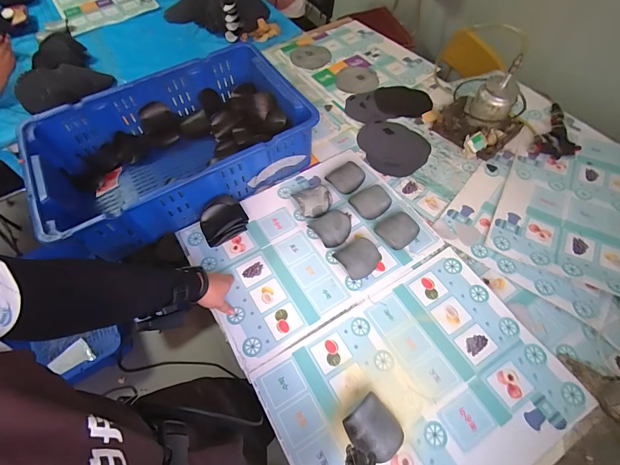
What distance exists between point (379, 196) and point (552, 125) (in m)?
0.662

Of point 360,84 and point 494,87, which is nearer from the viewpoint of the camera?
point 494,87

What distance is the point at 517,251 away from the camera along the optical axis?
2.591 ft

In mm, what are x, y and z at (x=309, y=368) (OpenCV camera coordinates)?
(-2, 275, 666)

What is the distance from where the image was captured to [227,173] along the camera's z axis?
0.791 m

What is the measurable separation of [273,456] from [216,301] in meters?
0.877

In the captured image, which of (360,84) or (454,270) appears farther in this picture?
(360,84)

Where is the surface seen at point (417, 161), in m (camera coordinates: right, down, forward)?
(0.313, -0.208, 0.958)

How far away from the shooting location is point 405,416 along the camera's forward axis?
61.8cm

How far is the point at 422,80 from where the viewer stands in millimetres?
1196

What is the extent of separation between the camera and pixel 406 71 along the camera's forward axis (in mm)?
1234

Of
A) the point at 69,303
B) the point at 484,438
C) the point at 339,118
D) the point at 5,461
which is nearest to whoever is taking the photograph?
the point at 5,461

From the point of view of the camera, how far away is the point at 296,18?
78.69 inches

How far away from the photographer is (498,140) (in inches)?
38.12

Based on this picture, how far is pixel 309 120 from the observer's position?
0.814 m

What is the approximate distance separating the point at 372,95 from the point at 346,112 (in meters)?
0.118

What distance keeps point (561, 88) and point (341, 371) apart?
6.649 ft

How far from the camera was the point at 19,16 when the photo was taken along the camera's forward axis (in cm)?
153.5

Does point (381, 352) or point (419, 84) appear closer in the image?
point (381, 352)

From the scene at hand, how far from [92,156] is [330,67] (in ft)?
2.860

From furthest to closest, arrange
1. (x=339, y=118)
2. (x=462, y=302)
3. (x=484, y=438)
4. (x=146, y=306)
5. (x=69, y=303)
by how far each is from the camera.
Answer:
(x=339, y=118) > (x=462, y=302) > (x=484, y=438) > (x=146, y=306) > (x=69, y=303)

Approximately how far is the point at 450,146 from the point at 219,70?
0.759 meters

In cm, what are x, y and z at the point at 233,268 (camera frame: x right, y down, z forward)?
(-18.4, 8.6, 78.9)
